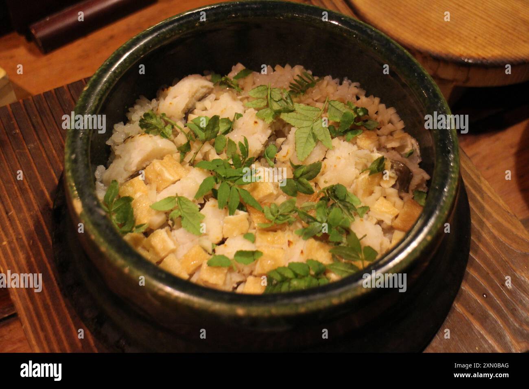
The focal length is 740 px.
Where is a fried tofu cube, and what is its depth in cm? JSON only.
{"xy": [164, 172], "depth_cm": 37.8}
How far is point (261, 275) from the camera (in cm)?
35.2
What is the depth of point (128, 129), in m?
0.395
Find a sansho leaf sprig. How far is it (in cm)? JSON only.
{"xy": [121, 210], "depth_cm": 35.9}
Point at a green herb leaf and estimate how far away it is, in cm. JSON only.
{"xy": [306, 128], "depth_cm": 39.6}
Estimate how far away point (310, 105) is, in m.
0.415
